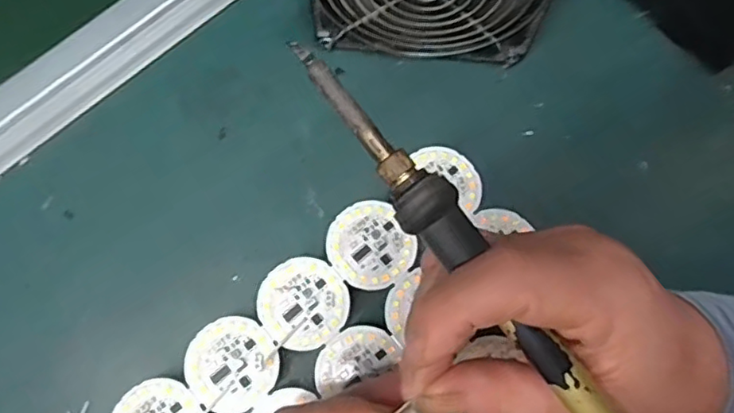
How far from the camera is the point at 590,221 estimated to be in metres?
0.33

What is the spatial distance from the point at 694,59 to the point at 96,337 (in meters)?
0.36

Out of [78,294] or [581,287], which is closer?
[581,287]

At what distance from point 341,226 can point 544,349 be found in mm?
133

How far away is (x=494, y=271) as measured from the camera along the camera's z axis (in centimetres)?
18.2

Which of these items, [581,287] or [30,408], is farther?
[30,408]

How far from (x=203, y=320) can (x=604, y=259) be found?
0.20 meters

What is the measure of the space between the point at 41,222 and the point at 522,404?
0.865 ft

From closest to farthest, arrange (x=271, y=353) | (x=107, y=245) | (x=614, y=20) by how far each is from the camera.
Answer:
1. (x=271, y=353)
2. (x=107, y=245)
3. (x=614, y=20)

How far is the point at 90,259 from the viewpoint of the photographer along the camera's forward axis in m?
0.32

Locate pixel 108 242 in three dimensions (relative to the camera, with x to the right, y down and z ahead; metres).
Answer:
(-0.140, 0.020, 0.321)

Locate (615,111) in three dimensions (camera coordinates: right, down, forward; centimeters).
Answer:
(13.8, -5.3, 33.6)

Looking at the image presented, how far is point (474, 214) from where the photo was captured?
31.0 cm

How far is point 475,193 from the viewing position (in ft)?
1.02

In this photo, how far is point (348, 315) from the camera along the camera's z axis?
0.972 ft

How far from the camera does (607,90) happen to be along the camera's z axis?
34.0 cm

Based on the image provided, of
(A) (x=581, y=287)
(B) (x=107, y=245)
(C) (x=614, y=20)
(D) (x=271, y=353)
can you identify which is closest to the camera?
(A) (x=581, y=287)

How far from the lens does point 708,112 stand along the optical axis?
1.124ft

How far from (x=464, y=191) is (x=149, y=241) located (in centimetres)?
17.1

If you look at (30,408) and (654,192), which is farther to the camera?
(654,192)

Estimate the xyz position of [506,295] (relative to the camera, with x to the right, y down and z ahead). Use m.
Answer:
(0.042, 0.026, 0.180)

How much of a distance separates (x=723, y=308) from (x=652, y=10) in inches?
7.48

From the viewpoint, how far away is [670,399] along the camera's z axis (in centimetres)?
20.8
